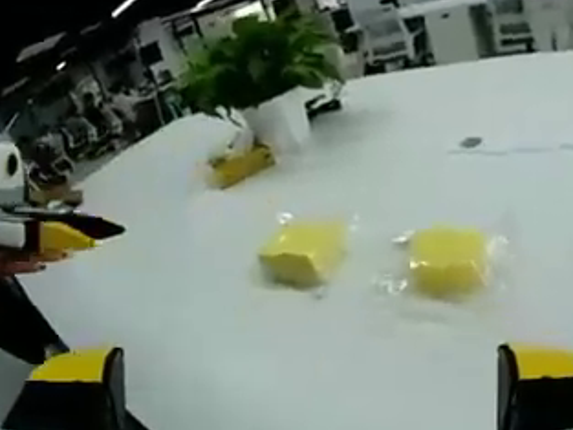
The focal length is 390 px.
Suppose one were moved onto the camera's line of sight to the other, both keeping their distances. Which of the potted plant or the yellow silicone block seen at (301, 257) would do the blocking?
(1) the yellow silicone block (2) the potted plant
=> (1) the yellow silicone block
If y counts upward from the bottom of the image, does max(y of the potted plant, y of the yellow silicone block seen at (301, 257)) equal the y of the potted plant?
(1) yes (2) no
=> (1) yes
